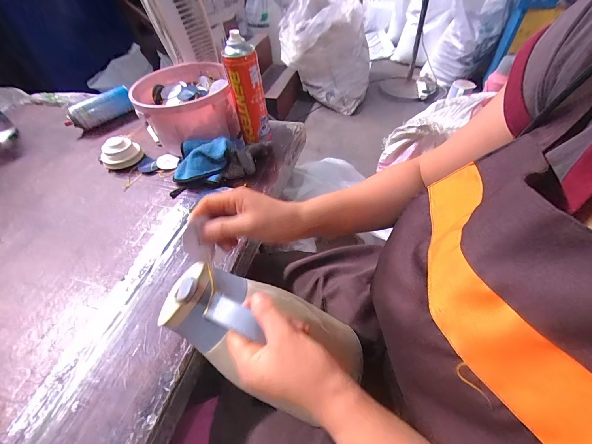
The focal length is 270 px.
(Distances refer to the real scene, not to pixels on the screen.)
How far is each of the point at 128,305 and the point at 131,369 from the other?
9.5cm

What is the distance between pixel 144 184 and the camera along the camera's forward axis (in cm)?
58.0

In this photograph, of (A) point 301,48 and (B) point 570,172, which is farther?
(A) point 301,48

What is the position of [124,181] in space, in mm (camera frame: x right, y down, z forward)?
(-375, -89, 592)

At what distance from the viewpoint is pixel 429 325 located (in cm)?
19.5

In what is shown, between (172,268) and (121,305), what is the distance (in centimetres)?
8.5

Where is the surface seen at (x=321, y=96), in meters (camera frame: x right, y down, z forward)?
(0.168, -0.818, 1.761)

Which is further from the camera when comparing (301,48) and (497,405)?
(301,48)

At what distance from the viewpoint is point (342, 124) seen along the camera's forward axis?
1742mm

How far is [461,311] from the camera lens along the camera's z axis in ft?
0.55

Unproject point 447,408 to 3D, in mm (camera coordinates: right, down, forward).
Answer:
(108, 133, 194)

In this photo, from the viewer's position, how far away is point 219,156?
536 millimetres

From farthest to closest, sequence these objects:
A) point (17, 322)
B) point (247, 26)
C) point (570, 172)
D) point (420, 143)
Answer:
1. point (247, 26)
2. point (420, 143)
3. point (17, 322)
4. point (570, 172)

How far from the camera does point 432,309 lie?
7.61 inches

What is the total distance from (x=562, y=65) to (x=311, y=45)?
4.837 feet

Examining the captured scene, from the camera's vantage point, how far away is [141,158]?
622mm

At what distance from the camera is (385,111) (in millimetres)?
1785

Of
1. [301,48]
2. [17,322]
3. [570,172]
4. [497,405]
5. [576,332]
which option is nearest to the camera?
[576,332]

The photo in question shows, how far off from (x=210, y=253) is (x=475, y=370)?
0.26m

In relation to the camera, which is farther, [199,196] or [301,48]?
[301,48]

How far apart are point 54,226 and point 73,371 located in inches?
11.92

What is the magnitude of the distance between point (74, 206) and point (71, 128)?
332 mm

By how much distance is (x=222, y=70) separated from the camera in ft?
2.13
